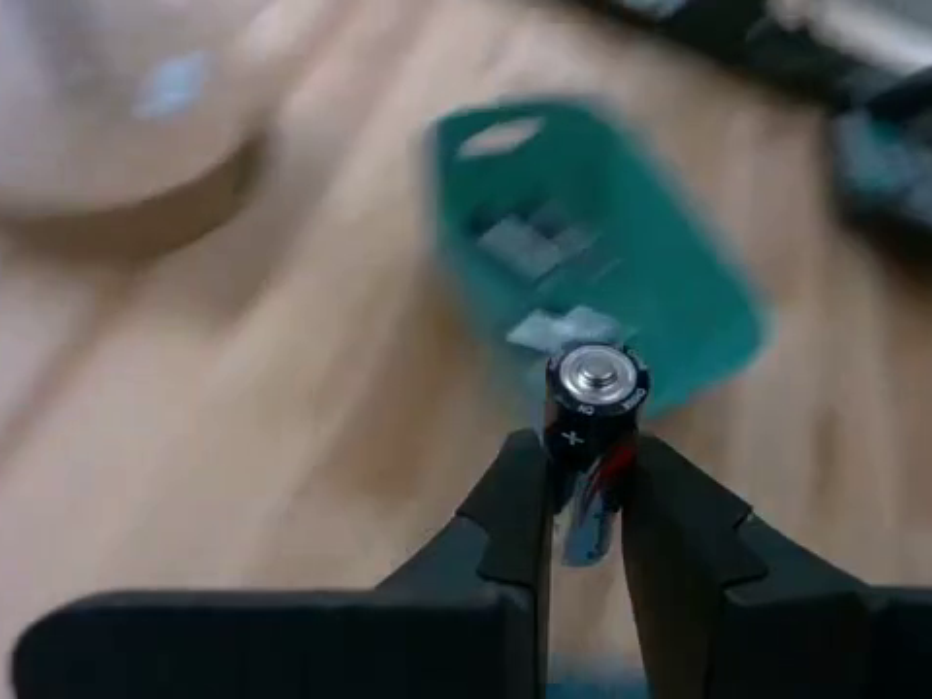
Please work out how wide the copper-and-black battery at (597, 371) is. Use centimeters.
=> ~1.3 centimeters.
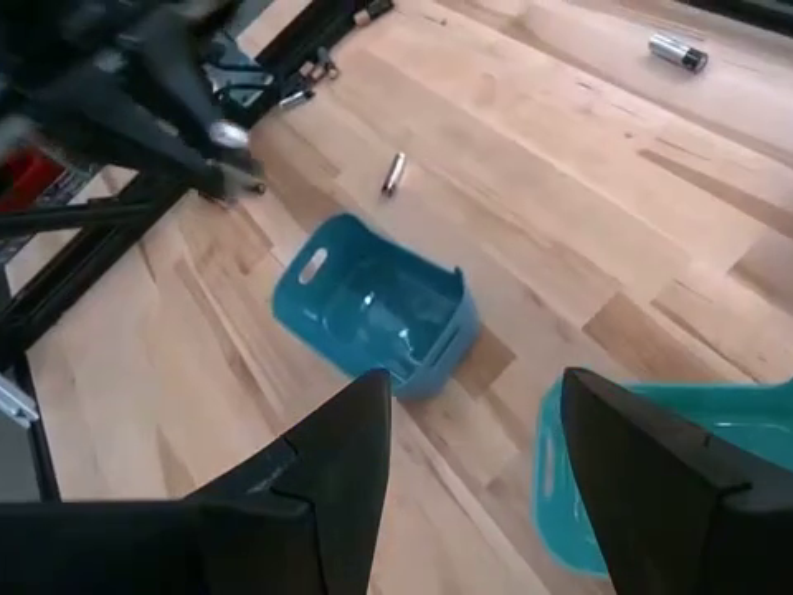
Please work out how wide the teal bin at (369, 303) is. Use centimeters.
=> ~10.7 centimeters.
